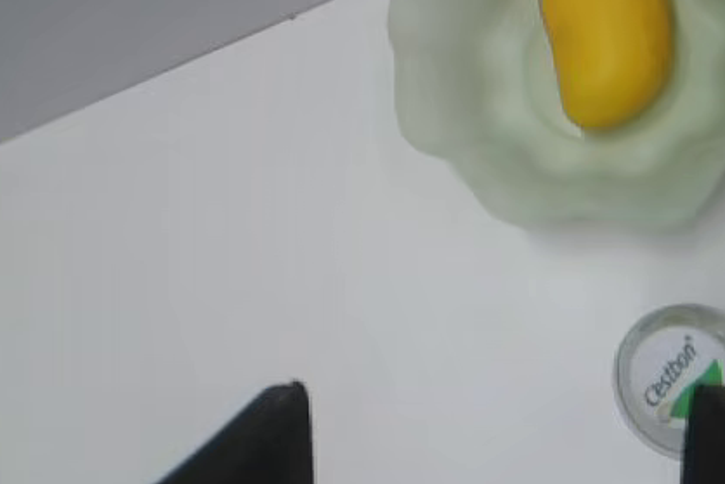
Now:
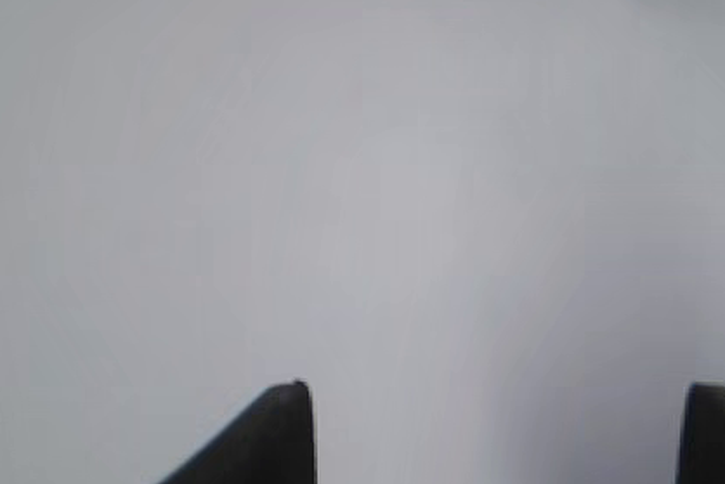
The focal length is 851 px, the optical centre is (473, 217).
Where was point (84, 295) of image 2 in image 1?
out of view
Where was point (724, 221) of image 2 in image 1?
out of view
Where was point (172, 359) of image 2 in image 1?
out of view
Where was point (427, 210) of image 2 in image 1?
out of view
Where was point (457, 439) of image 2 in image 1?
out of view
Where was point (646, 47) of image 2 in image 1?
out of view
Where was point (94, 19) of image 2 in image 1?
out of view
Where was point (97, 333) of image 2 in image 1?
out of view
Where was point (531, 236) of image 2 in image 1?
out of view
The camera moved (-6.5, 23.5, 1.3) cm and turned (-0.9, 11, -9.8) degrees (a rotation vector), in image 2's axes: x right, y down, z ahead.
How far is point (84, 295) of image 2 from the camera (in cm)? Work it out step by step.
In image 1: out of view, so can't triangulate
Estimated depth ≈ 39.0 cm
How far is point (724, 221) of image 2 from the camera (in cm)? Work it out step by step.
In image 1: out of view, so can't triangulate
Estimated depth ≈ 37.8 cm
